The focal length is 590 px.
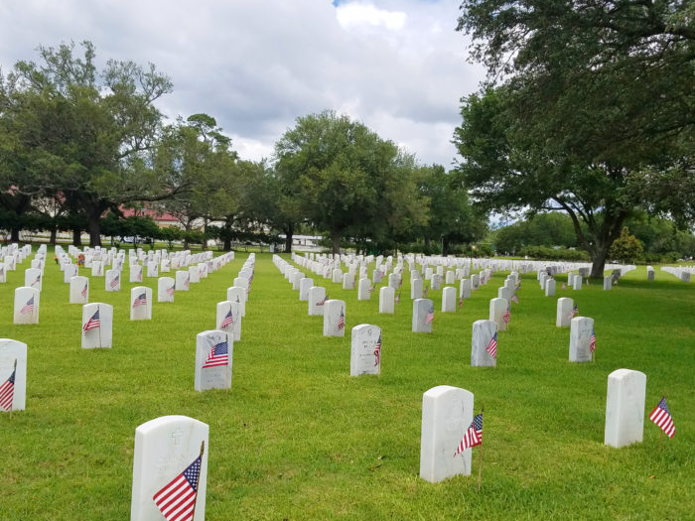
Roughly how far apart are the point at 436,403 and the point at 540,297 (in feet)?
53.8

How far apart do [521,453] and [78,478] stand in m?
3.67

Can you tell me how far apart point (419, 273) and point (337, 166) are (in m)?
22.0

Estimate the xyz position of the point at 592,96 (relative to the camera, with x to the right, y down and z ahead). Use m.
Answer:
(5.52, -3.70, 13.71)

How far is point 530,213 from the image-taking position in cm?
2985

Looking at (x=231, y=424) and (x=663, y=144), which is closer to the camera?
(x=231, y=424)

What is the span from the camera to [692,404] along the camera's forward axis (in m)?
7.30

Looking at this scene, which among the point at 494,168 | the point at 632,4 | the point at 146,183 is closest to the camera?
the point at 632,4

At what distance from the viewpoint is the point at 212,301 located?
15.6 metres

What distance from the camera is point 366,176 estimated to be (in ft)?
151

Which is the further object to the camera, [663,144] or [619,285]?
[619,285]

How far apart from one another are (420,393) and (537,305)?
11130 millimetres

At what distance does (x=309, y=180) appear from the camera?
46049 millimetres

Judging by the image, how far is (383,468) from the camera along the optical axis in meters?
4.79

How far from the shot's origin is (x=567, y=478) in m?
4.75

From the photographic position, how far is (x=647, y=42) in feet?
43.3

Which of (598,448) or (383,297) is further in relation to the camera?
(383,297)

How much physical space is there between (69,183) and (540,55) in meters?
38.3

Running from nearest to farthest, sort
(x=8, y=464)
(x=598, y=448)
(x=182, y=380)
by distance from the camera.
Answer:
(x=8, y=464), (x=598, y=448), (x=182, y=380)

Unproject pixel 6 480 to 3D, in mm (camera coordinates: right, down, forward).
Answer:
(-2504, 1618, 4200)

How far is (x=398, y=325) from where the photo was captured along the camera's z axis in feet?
40.8

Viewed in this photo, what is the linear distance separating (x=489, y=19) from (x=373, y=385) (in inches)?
349

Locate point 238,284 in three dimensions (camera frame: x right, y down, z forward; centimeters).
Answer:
(-298, 65, 1600)
